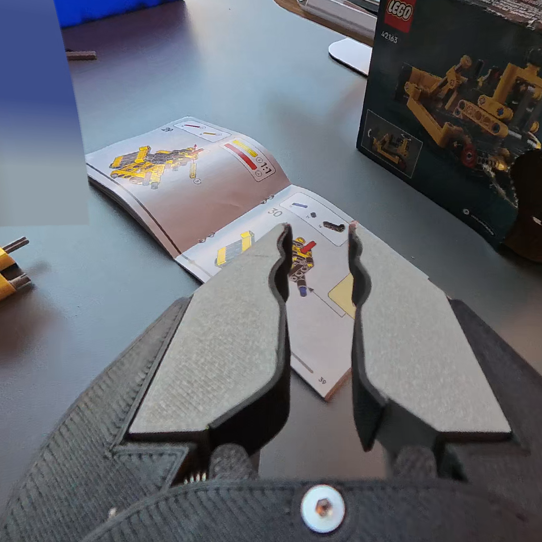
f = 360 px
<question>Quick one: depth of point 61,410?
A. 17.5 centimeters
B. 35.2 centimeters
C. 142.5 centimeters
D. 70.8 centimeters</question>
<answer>A</answer>
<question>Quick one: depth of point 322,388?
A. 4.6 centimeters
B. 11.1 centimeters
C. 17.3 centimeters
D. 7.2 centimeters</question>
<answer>C</answer>
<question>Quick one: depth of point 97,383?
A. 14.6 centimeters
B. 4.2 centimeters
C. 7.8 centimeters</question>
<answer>C</answer>
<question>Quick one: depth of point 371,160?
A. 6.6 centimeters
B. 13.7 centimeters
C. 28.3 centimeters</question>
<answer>C</answer>
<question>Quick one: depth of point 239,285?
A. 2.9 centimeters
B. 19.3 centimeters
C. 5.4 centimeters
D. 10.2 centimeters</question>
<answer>D</answer>
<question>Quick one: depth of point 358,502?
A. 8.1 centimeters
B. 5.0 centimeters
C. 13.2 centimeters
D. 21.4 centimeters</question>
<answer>B</answer>
